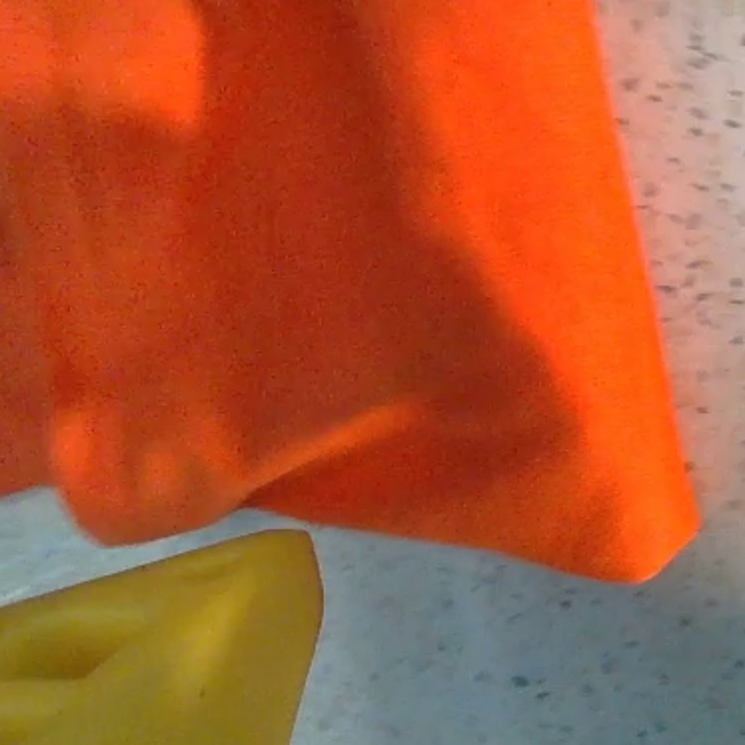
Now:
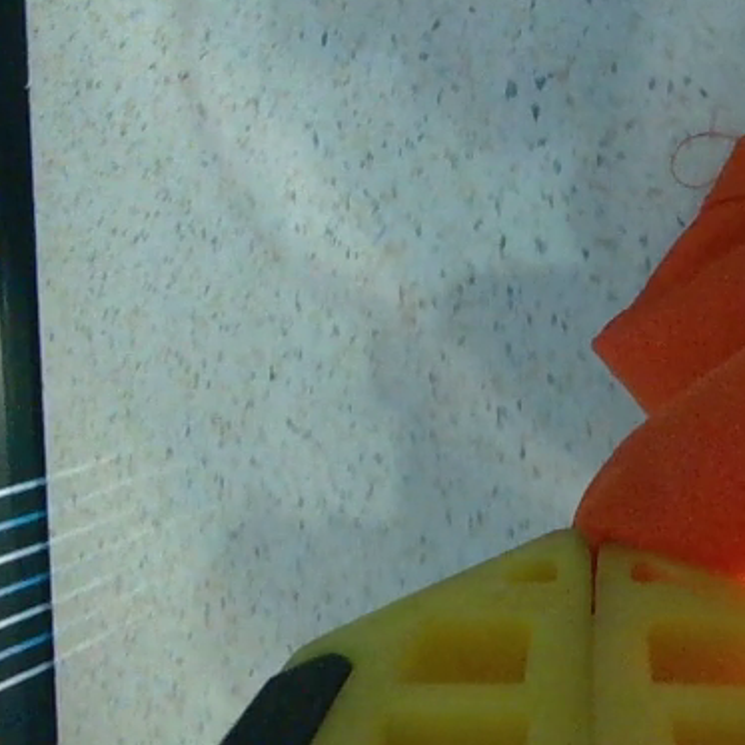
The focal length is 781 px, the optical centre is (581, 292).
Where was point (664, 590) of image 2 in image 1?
on the gripper
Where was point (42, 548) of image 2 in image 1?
out of view
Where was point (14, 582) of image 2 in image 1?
out of view
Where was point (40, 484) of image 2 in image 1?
out of view
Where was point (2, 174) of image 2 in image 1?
out of view
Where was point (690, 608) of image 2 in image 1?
on the gripper
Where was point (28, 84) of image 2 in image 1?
out of view
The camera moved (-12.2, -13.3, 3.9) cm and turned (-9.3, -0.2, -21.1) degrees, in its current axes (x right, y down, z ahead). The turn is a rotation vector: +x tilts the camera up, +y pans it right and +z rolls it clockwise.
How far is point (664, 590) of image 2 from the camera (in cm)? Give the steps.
In image 1: it moves with the camera, so can't triangulate
Estimated depth ≈ 7.5 cm
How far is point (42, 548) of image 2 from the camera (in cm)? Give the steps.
In image 1: out of view, so can't triangulate
Estimated depth ≈ 39.7 cm
